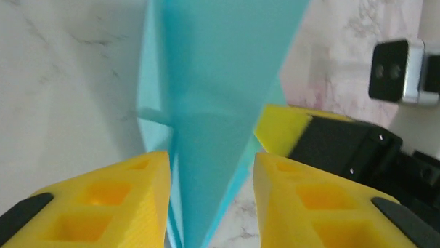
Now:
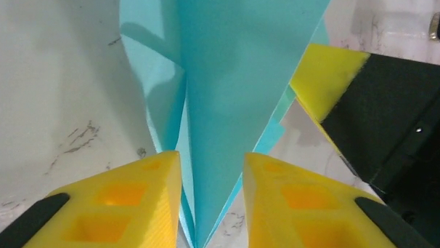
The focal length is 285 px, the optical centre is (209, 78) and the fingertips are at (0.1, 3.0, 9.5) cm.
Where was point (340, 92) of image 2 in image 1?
[292, 144]
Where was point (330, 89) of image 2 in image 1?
[285, 141]
